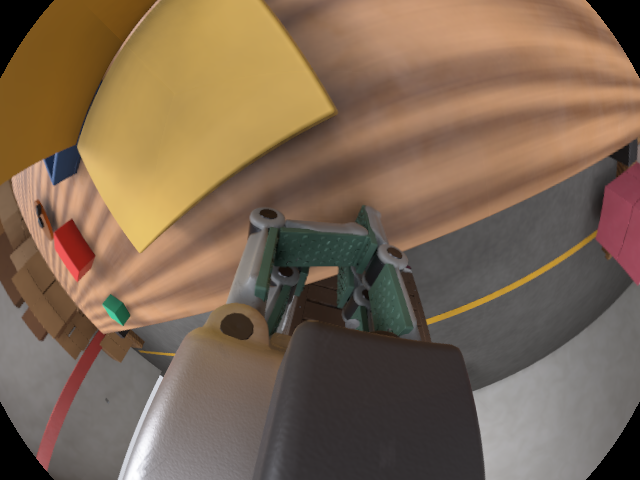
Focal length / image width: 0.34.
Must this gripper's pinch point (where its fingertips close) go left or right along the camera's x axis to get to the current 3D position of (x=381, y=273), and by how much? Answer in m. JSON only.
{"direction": "right", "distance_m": 0.018}

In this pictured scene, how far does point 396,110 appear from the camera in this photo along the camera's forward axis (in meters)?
0.11

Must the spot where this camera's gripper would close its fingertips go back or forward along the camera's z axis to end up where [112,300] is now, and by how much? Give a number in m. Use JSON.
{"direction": "forward", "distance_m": 0.160}

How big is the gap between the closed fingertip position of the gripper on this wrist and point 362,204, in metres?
0.04

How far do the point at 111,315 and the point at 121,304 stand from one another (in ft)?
0.16

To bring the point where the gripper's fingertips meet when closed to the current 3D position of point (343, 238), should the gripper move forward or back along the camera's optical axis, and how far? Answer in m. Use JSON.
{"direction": "back", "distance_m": 0.036}

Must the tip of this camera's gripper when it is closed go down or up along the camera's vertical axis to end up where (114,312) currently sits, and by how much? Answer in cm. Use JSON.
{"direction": "down", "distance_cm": 14.5}

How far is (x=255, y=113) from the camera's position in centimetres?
7.8

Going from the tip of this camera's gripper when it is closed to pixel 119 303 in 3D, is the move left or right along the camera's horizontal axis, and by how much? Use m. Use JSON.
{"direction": "left", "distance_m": 0.431}

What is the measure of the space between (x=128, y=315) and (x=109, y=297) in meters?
0.06

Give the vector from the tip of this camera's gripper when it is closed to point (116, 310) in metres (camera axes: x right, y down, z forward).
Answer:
(-0.428, 0.142, 0.150)

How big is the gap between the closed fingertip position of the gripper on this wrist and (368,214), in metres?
0.03

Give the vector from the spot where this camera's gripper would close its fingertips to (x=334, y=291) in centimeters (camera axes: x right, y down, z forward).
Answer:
(4.1, 17.5, 59.5)

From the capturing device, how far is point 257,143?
0.09 meters

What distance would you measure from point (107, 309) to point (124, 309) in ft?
0.14

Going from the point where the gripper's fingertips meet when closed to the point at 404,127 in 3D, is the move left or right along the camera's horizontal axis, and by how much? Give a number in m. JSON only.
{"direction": "right", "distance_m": 0.044}

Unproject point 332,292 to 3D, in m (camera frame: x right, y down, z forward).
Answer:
(0.043, 0.180, 0.724)

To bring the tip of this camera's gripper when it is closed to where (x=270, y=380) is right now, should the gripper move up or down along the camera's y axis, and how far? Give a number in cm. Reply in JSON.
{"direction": "down", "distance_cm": 2.6}

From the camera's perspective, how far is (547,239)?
896mm

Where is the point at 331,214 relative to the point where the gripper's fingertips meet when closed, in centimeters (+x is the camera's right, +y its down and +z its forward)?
(-0.1, -2.1, 2.0)
